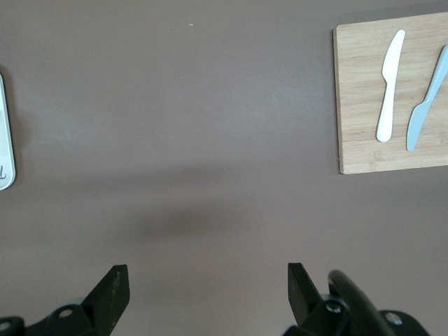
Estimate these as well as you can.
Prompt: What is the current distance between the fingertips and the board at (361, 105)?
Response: 39.2 centimetres

